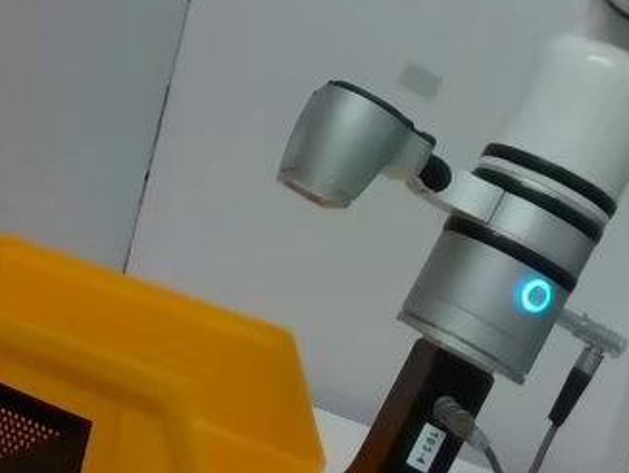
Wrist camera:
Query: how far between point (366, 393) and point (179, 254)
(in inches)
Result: 7.4 inches
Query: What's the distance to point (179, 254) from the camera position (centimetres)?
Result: 95.5 centimetres
